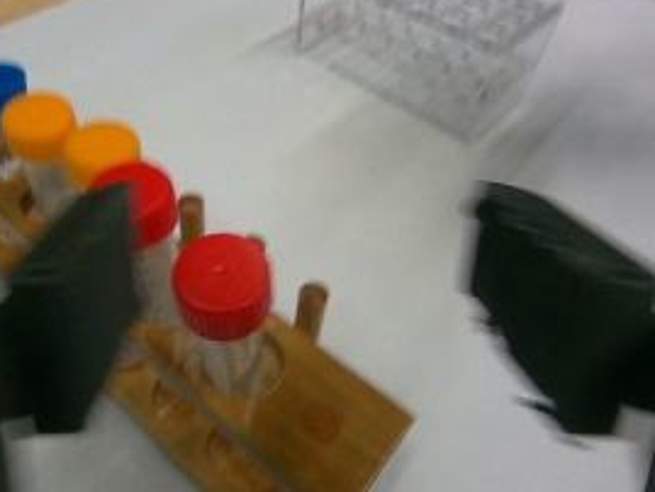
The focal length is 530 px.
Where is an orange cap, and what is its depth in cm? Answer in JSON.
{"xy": [37, 118], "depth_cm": 15.6}
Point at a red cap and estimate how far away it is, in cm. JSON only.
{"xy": [222, 269], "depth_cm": 11.0}
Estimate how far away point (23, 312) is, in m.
0.06
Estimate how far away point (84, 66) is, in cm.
39.7
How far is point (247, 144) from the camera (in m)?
0.34
